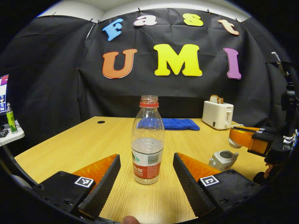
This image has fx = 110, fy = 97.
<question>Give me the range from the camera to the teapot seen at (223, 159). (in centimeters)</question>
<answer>17.2</answer>
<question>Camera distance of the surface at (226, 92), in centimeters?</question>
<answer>65.9</answer>
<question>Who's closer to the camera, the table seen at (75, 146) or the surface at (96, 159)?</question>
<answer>surface at (96, 159)</answer>
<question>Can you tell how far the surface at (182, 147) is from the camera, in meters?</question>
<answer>0.347</answer>
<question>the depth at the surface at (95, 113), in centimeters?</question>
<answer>81.4</answer>
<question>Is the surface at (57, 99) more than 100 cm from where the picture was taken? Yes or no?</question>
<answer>no</answer>
